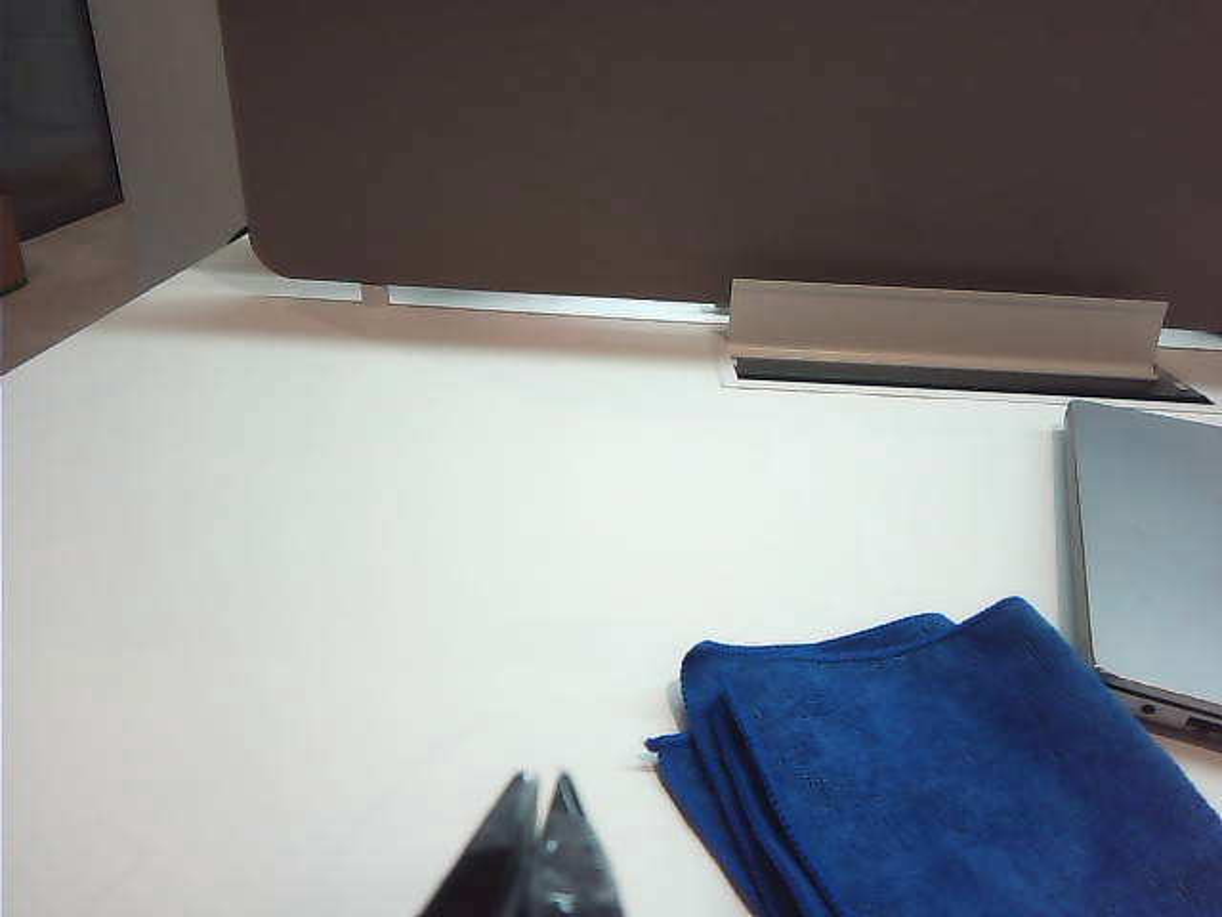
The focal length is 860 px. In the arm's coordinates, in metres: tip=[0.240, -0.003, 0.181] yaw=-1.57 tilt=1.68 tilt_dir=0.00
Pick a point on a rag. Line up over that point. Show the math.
Rag: at (955, 765)
Spot straight below the gripper: below the picture
Offset right in the picture ≈ 0.129 m
Offset up in the picture ≈ 0.169 m
Picture right, in the arm's axes = (cos(yaw), sin(yaw)) = (cos(-1.57), sin(-1.57)) = (0.001, -1.000)
Picture up, in the arm's axes = (-sin(yaw), cos(yaw)) = (1.000, 0.001)
Move = offset right × picture right + offset up × picture up = 0.129 × (0.001, -1.000) + 0.169 × (1.000, 0.001) = (0.169, -0.129) m
New position = tip + move = (0.240, -0.003) + (0.169, -0.129) = (0.409, -0.132) m
Length of the move = √(0.169² + (-0.129)²) = 0.213 m
Lined up before moving (within 0.02 m)? 0.213 ≥ 0.02, so no
